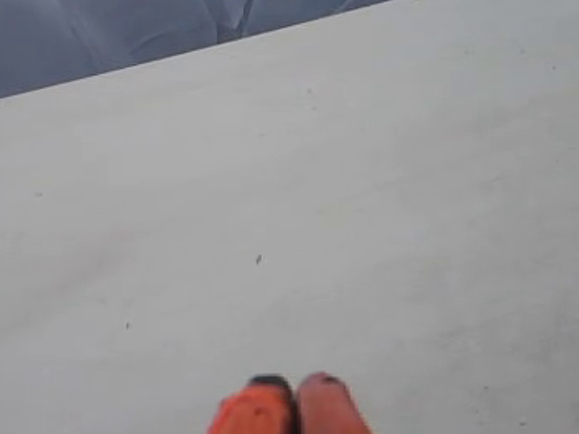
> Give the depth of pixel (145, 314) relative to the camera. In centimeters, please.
45.5 cm
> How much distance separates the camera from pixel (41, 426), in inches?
16.2 in
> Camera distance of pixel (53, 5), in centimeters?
72.7 cm
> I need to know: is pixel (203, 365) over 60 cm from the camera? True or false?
False
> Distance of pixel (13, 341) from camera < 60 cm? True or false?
True
